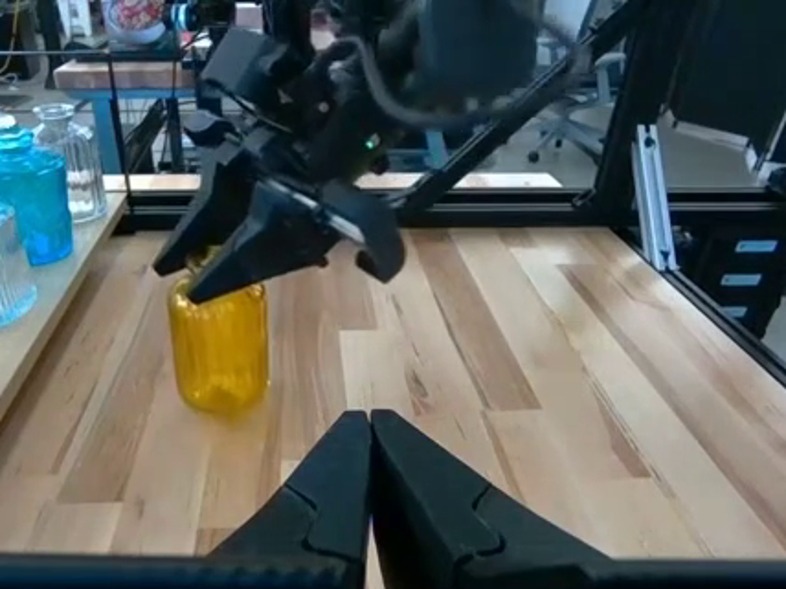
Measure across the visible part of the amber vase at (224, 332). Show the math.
True size ≈ 6.0 cm
Endpoints: (172, 336), (267, 330)
Apparent size = √((267 - 172)² + (336 - 330)²) = 95 px
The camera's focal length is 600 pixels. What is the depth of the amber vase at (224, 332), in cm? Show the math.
Distance = focal length × true size / apparent size = 600 × 6.0 / 95 = 37.9 cm
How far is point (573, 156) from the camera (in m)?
3.486
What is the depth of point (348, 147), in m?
0.333
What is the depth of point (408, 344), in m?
0.468
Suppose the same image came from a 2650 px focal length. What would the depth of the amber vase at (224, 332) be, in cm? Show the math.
Distance = focal length × true size / apparent size = 2650 × 6.0 / 95 = 167.4 cm
